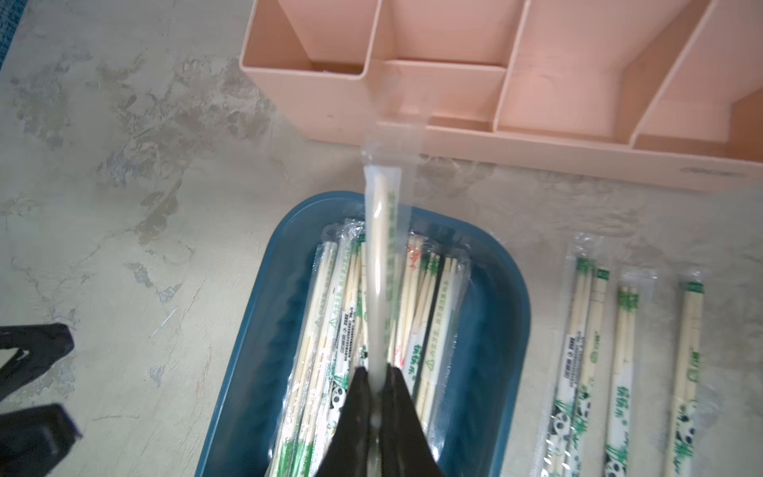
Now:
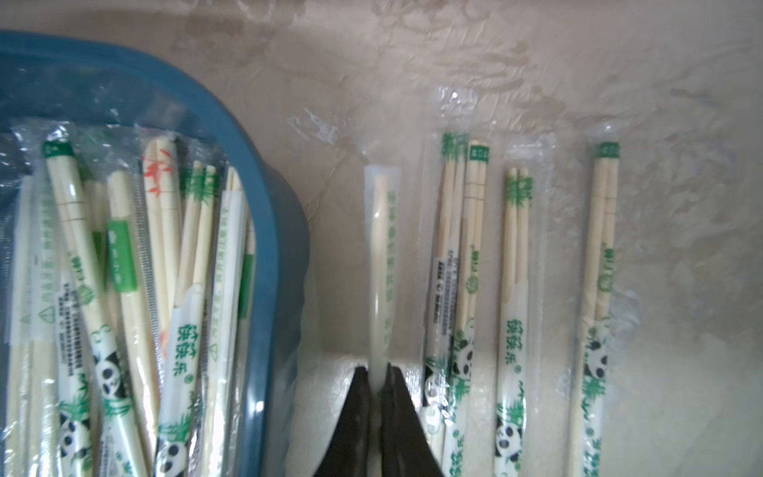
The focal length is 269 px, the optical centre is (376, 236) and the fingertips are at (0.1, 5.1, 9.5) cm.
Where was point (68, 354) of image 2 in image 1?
[345, 347]
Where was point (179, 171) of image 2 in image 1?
[423, 257]
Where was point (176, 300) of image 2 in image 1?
[413, 329]
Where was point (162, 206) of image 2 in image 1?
[414, 275]
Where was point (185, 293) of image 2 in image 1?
[420, 326]
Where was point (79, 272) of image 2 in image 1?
[360, 302]
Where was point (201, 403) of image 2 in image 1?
[417, 394]
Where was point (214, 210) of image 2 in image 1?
[437, 281]
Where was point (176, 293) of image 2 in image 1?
[413, 325]
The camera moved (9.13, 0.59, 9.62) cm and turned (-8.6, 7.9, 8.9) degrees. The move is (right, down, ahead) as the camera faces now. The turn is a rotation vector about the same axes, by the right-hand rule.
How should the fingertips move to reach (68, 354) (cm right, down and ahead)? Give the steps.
Match in image 1: (345, 347)
Lens distortion: small
Without the rotation = (345, 347) rotated by (8.6, -7.9, -8.9) degrees = (323, 310)
Shift in x = 323 - 68 = 255 px
Pixels from centre = 323 - 376 = -53 px
Depth = (focal length * move right - pixels from centre * move ahead) / shift = (269 * 9.13 - (-53) * 9.62) / 255 = (2455.97 - (-509.86)) / 255 = 2965.83 / 255 = 11.6 cm
Right of the camera ~ -13.4 cm
Down from the camera ~ 4.8 cm
Offset = (right, down, depth) - fingertips = (-13.4, 4.8, 11.6) - (0.1, 5.1, 9.5) = (-13.5, -0.3, 2.1) cm
Between the fingers? no
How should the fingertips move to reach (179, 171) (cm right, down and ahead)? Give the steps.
Match in image 1: (423, 257)
Lens distortion: small
Without the rotation = (423, 257) rotated by (8.6, -7.9, -8.9) degrees = (385, 212)
Shift in x = 385 - 179 = 206 px
Pixels from centre = 385 - 376 = 9 px
Depth = (focal length * move right - pixels from centre * move ahead) / shift = (269 * 9.13 - 9 * 9.62) / 206 = (2455.97 - 86.58) / 206 = 2369.39 / 206 = 11.5 cm
Right of the camera ~ -8.4 cm
Down from the camera ~ -2.6 cm
Offset = (right, down, depth) - fingertips = (-8.4, -2.6, 11.5) - (0.1, 5.1, 9.5) = (-8.5, -7.7, 2.0) cm
Between the fingers? no
